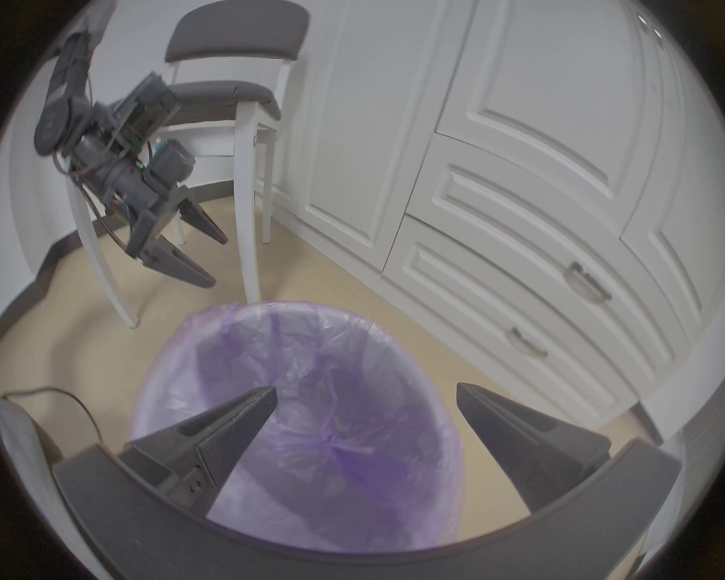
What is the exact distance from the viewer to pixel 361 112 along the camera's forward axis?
14.56 inches

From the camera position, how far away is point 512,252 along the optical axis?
1.022ft

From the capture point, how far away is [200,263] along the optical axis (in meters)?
0.508

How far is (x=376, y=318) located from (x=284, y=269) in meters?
0.319

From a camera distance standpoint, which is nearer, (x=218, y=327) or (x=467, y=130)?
(x=218, y=327)

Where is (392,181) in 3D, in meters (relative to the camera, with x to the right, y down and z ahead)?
(0.069, -0.251, 0.410)

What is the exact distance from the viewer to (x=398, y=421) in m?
0.165

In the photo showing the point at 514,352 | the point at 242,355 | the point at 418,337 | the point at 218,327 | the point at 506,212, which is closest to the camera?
the point at 218,327

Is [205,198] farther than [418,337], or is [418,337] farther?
[205,198]

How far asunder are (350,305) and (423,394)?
403 mm

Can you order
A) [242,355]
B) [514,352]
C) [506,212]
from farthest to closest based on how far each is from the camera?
[514,352] → [506,212] → [242,355]

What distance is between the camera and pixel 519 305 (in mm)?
341

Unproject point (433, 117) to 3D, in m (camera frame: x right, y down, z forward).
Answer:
(0.140, -0.341, 0.293)

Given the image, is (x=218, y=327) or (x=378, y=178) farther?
(x=378, y=178)

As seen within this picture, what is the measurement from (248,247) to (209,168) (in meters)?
0.976

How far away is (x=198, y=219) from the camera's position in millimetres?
200

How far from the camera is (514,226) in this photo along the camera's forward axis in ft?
0.960

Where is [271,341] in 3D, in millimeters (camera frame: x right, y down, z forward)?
(-89, 49, 178)

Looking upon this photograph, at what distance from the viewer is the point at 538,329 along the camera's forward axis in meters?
0.326

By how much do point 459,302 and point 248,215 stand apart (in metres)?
0.457

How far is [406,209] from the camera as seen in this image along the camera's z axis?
1.392 ft

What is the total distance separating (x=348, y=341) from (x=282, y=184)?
0.718 metres

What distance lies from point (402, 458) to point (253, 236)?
0.342 metres
